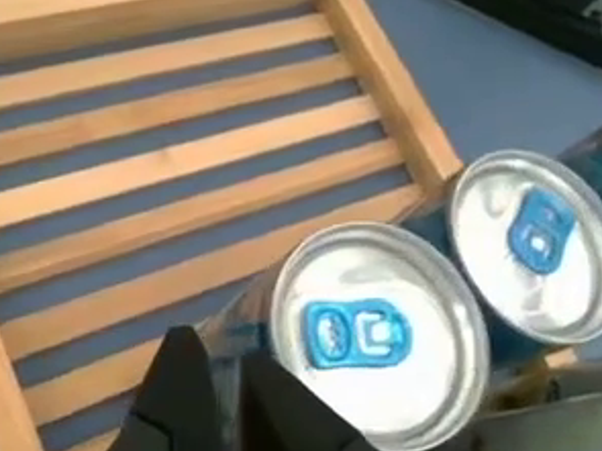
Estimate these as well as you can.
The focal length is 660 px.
What's the difference between how far the point at x=337, y=139 is and how far the blue-topped cans seen at x=374, y=339 is from the camera in inches?
7.6 in
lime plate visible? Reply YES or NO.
NO
What distance separates the point at x=19, y=364 from the point at x=103, y=249 in inches?
2.3 in
How far is the point at x=470, y=358 from me, looking through this camera in inches?
6.0 in
